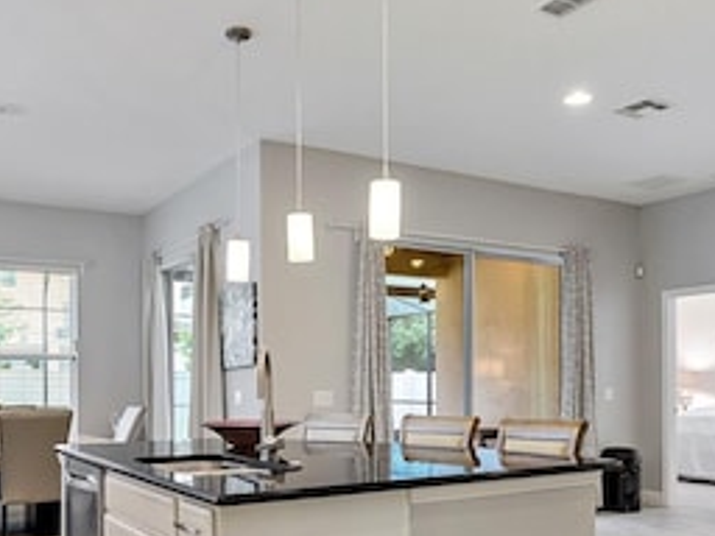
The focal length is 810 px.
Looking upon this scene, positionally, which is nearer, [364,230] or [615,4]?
[615,4]

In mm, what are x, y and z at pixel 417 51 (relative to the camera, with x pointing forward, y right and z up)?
(4418, 300, 1087)

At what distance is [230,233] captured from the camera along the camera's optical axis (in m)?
6.28

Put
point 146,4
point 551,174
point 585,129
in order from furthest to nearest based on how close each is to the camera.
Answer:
1. point 551,174
2. point 585,129
3. point 146,4

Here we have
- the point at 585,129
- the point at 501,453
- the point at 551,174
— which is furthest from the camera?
the point at 551,174

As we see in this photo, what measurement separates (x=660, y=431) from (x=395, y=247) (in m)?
3.22

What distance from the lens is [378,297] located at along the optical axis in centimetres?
615

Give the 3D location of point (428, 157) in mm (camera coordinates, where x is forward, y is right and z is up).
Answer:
(6468, 536, 810)

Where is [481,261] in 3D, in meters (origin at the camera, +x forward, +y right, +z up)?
(7.26, 1.08, 0.02)

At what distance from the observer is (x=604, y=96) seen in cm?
513

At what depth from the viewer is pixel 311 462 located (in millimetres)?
2927

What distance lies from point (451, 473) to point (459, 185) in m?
4.64

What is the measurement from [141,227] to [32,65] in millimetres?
3858

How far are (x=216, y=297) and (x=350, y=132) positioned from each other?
1.69m

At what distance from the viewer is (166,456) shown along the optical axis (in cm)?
328

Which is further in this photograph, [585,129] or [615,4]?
[585,129]

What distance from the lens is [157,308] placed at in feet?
25.3

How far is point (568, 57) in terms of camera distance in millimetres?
4532

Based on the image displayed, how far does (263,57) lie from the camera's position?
443 centimetres

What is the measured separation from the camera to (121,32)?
4.10 metres

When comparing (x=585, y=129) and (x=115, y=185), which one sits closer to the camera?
(x=585, y=129)

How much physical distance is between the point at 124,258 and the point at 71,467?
16.0ft

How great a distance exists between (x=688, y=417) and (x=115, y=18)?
7426 millimetres
